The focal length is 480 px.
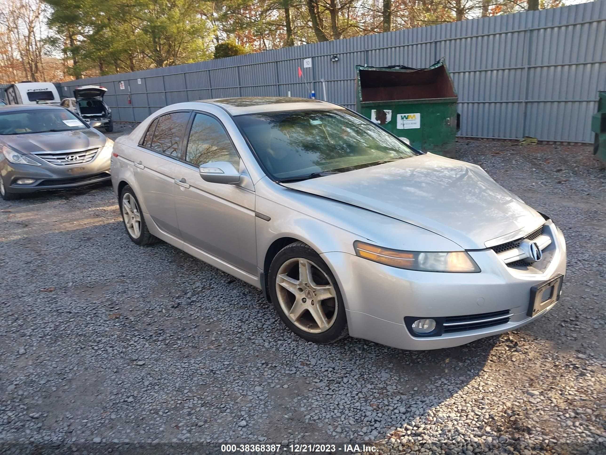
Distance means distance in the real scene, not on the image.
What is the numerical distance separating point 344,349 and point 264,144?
1.67 m

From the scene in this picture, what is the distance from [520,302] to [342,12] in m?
21.8

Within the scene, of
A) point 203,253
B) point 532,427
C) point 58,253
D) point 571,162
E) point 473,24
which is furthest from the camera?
point 473,24

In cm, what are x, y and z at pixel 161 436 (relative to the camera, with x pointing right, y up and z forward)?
(-75, -111, 256)

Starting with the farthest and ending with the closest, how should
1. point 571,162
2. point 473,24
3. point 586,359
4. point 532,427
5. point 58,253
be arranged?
point 473,24, point 571,162, point 58,253, point 586,359, point 532,427

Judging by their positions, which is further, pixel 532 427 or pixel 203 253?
pixel 203 253

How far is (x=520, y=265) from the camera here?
2.89m

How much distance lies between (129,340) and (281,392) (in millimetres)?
1353

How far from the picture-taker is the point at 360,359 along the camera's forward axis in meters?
3.16

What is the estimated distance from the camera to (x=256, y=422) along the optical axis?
2.64 m

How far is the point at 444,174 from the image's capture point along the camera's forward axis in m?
3.69

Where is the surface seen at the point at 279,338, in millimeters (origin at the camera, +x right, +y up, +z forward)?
(-172, -804, 3502)

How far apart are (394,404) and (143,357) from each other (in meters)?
1.73

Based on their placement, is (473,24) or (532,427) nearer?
(532,427)

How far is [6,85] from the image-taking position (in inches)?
1282

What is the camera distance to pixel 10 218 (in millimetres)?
7387

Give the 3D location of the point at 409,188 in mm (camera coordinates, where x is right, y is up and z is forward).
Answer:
(736, 273, 3342)

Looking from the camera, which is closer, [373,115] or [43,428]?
[43,428]

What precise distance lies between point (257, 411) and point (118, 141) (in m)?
4.12

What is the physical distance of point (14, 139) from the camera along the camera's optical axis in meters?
8.46

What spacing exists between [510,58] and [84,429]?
10.9 metres

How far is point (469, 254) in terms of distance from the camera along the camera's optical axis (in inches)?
108

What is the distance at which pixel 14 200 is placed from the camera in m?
8.55
